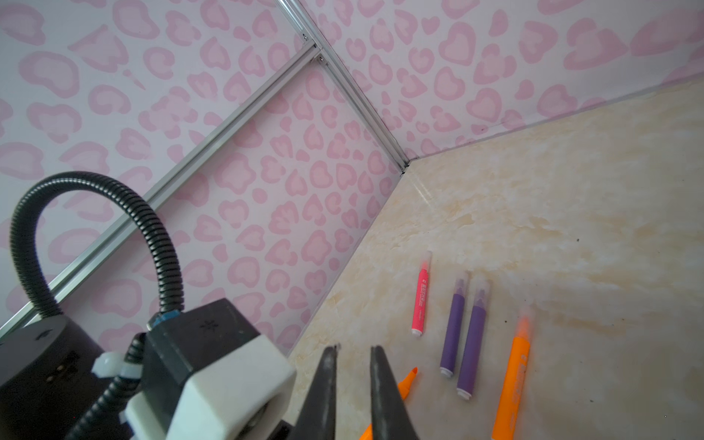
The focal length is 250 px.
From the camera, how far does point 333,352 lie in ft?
0.298

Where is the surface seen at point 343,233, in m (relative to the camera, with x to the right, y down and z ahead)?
(-0.024, 0.037, 0.722)

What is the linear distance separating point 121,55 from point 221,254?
1.322ft

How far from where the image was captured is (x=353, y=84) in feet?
2.303

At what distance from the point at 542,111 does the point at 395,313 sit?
46.2 cm

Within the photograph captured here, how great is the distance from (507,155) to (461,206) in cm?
12.9

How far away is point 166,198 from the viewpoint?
47.3 centimetres

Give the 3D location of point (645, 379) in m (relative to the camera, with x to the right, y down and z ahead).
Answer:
(0.233, 0.118, 0.199)

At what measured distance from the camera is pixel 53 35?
42.5 centimetres

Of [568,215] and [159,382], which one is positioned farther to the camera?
[568,215]

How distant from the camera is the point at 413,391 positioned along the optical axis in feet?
1.031

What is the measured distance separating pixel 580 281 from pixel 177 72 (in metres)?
0.745

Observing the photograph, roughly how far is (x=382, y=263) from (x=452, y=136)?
0.370 meters

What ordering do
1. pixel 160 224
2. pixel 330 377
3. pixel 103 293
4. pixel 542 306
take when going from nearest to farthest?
pixel 330 377, pixel 160 224, pixel 542 306, pixel 103 293

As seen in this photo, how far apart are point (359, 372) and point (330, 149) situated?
0.519 metres

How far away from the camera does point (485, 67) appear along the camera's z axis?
49.1 cm

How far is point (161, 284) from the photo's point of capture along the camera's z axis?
11.8 cm

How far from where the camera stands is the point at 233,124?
54.2 centimetres

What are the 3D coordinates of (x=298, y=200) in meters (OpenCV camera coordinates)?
(-0.141, -0.048, 0.652)

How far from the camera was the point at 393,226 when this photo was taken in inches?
23.14

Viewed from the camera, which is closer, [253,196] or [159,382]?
[159,382]

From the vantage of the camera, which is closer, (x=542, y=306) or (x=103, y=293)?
(x=542, y=306)

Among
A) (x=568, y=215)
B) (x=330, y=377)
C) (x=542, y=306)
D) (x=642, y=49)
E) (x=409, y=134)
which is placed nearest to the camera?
(x=330, y=377)
